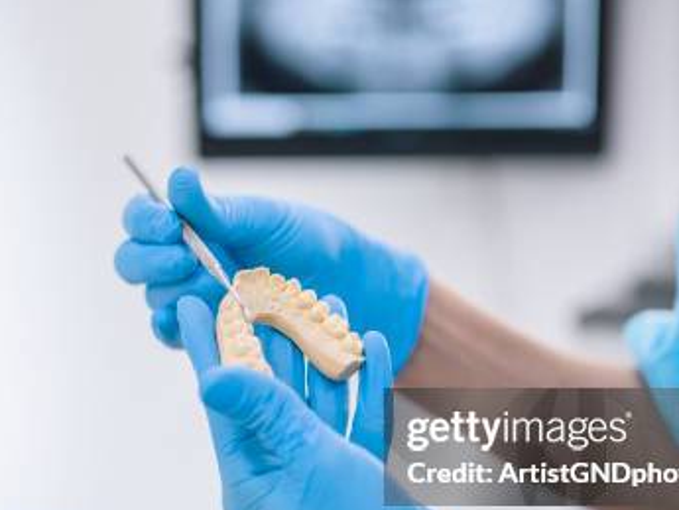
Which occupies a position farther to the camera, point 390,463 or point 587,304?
point 587,304

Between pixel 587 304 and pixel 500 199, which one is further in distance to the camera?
pixel 500 199

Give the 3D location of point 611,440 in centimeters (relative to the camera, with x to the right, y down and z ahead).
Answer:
(15, 10, 61)

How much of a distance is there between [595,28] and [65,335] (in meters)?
1.01

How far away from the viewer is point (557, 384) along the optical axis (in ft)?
2.78

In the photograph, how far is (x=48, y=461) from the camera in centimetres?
185

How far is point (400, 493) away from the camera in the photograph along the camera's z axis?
1.79 ft

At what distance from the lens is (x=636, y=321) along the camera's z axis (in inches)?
34.6

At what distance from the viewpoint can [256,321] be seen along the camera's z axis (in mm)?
594

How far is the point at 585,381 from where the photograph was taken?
2.79ft

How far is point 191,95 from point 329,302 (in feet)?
3.75

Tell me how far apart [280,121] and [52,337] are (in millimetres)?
571

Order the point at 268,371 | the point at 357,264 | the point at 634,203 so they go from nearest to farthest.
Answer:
the point at 268,371 → the point at 357,264 → the point at 634,203

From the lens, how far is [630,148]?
1.77m

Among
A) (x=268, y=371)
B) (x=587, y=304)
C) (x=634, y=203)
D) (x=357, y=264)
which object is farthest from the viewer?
(x=634, y=203)

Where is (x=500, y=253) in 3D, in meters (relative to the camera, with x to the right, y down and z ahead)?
(0.27, 0.00, 1.83)

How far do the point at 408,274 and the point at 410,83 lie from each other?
886 millimetres

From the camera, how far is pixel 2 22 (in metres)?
1.87

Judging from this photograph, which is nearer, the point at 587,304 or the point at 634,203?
the point at 587,304

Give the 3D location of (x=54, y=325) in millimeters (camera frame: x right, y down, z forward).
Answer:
(-505, 125, 1879)

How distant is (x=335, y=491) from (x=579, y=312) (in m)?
0.97

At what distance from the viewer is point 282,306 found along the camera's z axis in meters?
0.59

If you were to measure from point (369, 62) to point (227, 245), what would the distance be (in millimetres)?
1003
